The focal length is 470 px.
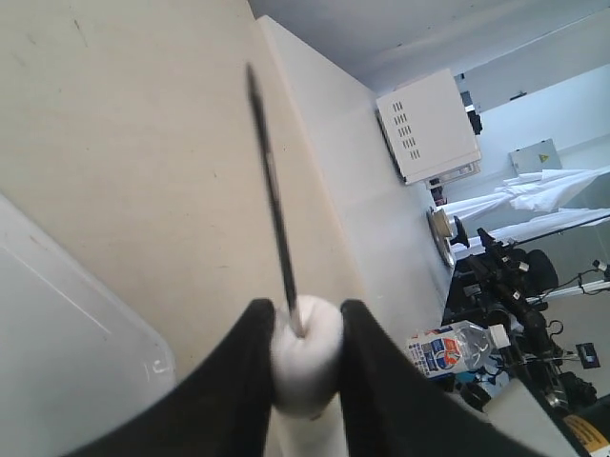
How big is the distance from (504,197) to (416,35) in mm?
2270

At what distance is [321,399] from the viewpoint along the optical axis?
0.102 metres

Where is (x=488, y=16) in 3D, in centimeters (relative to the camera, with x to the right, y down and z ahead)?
(63.8, -65.8, 163.3)

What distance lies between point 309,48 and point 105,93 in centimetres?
75.4

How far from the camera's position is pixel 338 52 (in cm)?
150.9

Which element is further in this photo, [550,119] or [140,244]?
[550,119]

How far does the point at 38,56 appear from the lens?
34.0cm

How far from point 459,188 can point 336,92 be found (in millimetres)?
4400

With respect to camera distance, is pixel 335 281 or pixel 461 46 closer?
pixel 335 281

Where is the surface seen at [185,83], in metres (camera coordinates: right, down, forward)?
(-0.131, -0.137, 0.521)

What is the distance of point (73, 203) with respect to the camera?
323mm

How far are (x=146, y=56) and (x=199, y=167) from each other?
0.393 ft

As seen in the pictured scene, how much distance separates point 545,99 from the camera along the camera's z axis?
16.713 ft

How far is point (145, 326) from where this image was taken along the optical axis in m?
0.330

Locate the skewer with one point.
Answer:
[272, 190]

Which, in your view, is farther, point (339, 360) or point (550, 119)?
point (550, 119)

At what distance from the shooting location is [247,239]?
0.516m

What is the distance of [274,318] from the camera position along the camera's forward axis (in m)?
0.106
